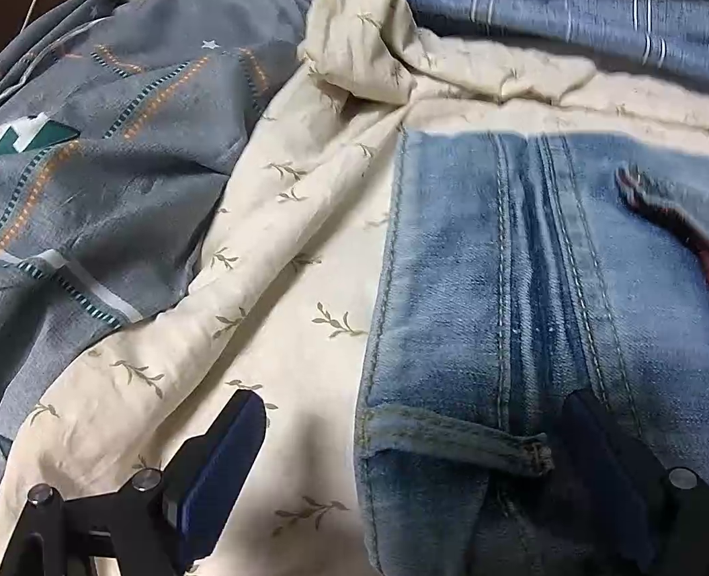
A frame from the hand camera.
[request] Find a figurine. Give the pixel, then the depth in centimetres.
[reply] I don't see any figurine in this image.
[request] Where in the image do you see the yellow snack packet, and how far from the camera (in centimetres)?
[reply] This photo doesn't show any yellow snack packet.
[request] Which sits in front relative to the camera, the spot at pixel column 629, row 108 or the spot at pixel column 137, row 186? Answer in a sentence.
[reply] Comparing the spot at pixel column 629, row 108 and the spot at pixel column 137, row 186, the smaller distance from the camera belongs to the spot at pixel column 137, row 186.
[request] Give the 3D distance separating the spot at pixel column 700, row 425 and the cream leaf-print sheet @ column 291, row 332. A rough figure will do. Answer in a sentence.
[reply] The cream leaf-print sheet @ column 291, row 332 lies at a distance from the spot at pixel column 700, row 425 of about 15 centimetres.
